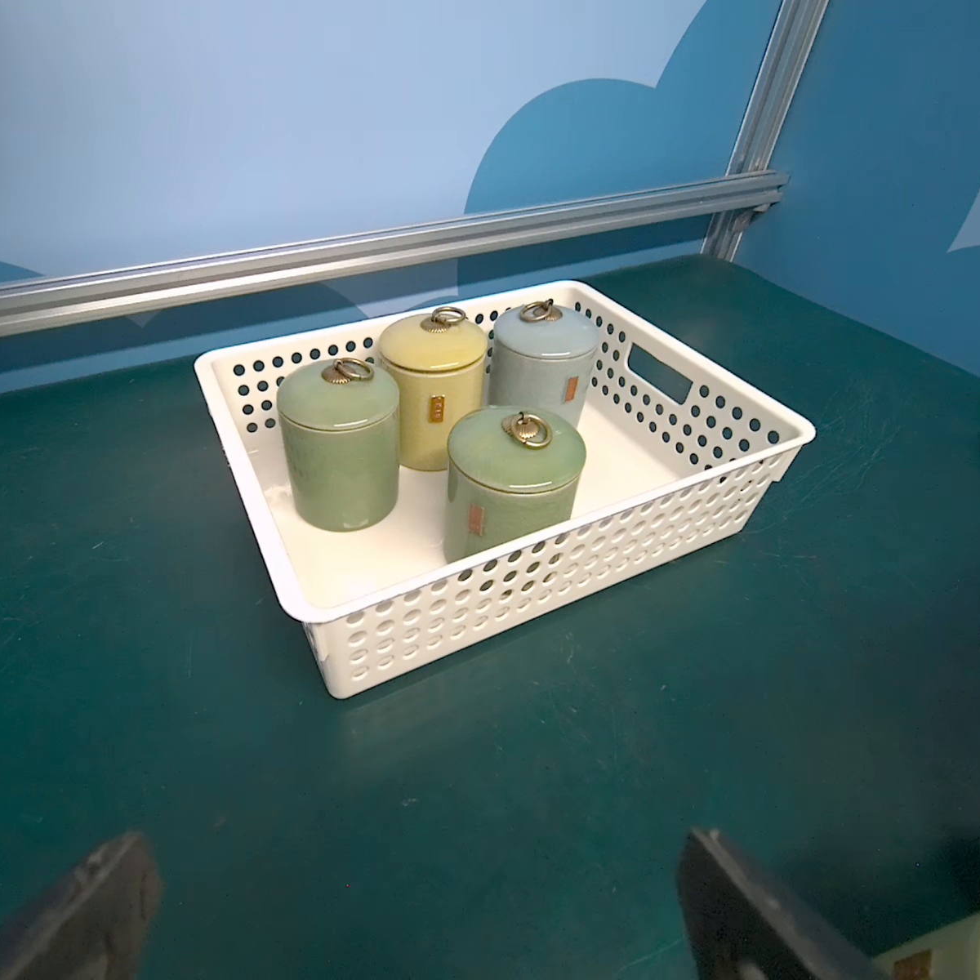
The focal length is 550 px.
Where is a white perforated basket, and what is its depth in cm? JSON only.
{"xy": [388, 607], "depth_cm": 25.4}
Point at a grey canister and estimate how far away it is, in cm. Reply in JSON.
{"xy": [545, 341], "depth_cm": 39.7}
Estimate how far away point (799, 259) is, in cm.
69.9
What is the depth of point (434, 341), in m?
0.380
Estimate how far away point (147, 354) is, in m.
0.542
